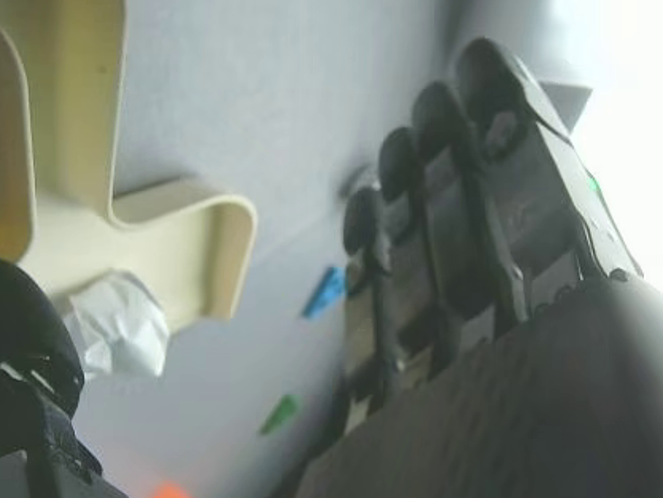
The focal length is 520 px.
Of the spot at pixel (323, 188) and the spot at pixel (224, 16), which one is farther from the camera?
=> the spot at pixel (323, 188)
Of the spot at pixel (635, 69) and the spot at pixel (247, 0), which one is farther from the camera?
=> the spot at pixel (635, 69)
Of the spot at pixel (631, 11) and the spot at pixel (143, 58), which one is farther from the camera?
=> the spot at pixel (631, 11)
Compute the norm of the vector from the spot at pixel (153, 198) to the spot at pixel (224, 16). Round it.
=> 7 cm
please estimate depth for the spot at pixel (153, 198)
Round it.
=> 22 cm
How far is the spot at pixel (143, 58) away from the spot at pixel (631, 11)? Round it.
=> 23 cm
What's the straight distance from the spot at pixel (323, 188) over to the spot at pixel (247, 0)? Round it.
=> 16 cm
